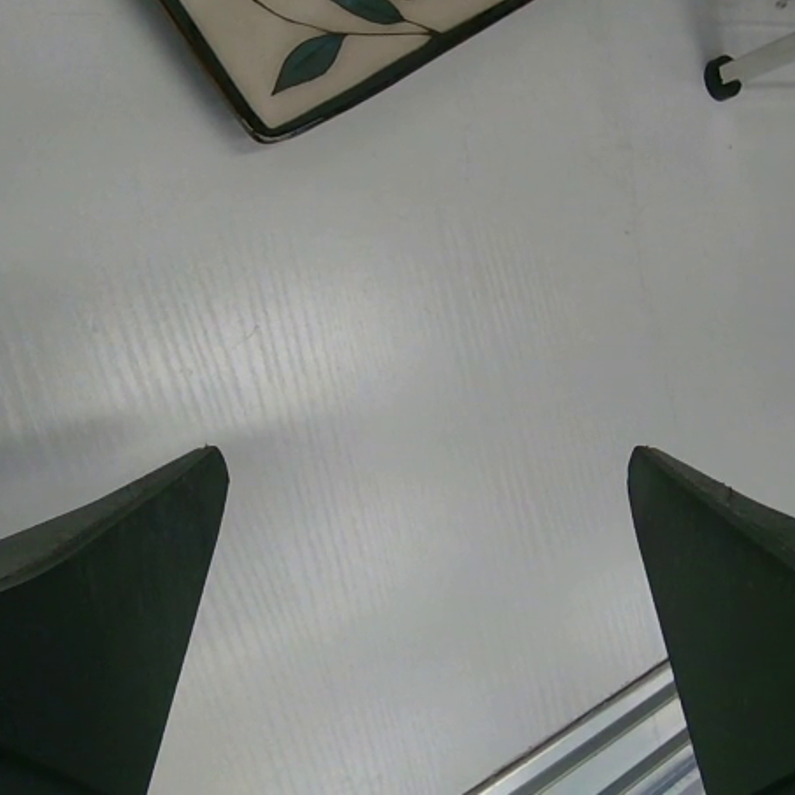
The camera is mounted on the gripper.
distance, fingertips to the square cream floral plate at 300,35:
7 inches.
